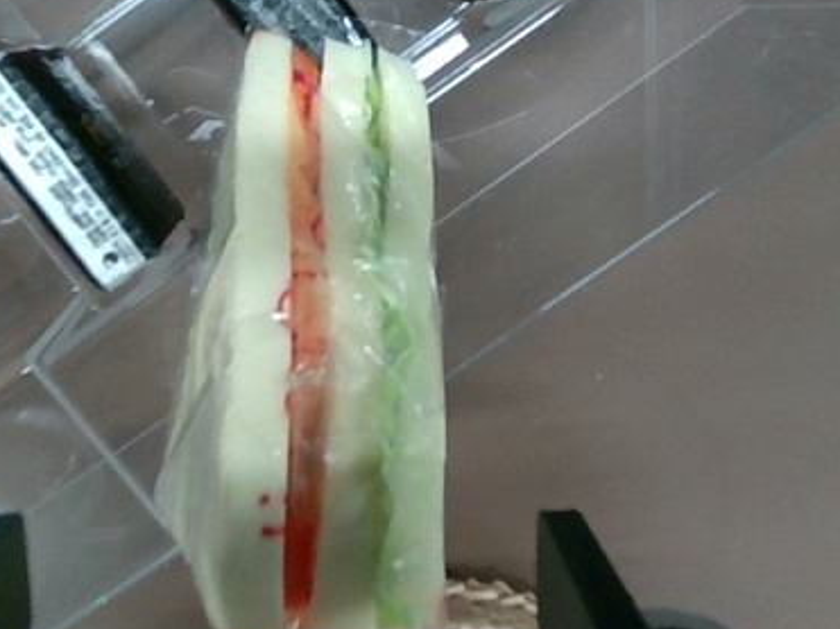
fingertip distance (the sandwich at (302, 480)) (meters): 0.018
